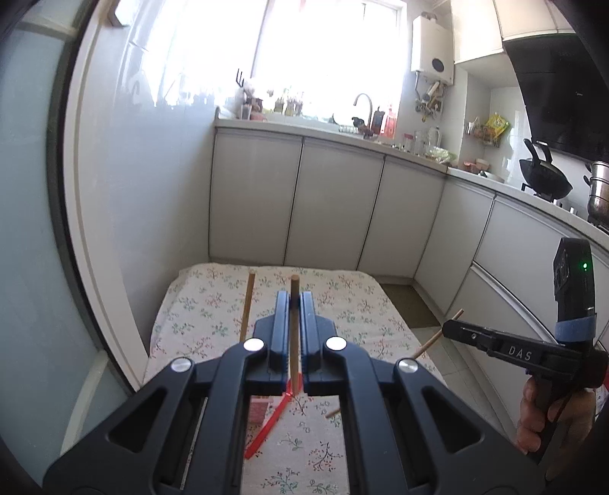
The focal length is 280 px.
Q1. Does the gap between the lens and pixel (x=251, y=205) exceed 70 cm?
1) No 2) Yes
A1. 2

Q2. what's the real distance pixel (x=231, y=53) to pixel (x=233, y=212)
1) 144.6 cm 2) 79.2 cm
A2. 2

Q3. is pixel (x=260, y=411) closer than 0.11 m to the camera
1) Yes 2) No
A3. 2

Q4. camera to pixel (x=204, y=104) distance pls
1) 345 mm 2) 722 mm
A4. 2

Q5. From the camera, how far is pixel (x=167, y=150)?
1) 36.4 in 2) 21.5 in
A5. 2

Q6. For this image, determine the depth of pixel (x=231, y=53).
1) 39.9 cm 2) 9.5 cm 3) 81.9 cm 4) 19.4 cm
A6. 3

